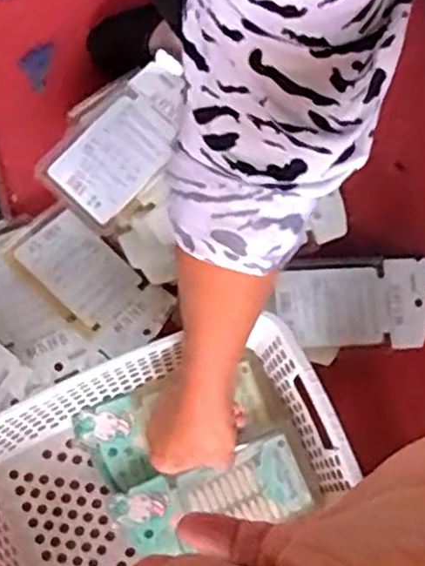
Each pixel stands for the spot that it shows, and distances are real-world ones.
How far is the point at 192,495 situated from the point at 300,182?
0.33 metres

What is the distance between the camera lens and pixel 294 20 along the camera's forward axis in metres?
0.27

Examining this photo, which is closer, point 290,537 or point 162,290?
point 290,537

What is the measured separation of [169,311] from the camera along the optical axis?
2.057 ft

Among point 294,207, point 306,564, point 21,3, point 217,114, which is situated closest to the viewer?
point 306,564

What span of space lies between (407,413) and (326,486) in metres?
0.12

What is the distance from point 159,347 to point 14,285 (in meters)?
0.17

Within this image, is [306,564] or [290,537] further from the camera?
[290,537]

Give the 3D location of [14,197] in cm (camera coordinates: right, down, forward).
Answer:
(-19.0, -8.1, 67.0)

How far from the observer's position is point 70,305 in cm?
62.6

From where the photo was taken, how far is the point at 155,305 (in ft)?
2.08

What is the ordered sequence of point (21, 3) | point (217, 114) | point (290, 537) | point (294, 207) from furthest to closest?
point (21, 3), point (294, 207), point (217, 114), point (290, 537)

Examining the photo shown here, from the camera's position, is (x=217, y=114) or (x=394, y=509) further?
(x=217, y=114)

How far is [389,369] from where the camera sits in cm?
63.7

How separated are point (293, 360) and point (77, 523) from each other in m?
0.24

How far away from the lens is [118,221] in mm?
622

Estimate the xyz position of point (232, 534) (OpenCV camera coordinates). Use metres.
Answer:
(0.007, 0.083, 0.219)

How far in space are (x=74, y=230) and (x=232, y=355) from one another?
27.7 cm

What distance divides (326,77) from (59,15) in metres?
0.50

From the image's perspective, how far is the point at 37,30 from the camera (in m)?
0.71

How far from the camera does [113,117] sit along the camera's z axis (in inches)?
24.94

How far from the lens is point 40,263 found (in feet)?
2.07

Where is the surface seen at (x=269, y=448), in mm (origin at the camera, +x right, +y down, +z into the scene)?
(49, 143, 575)
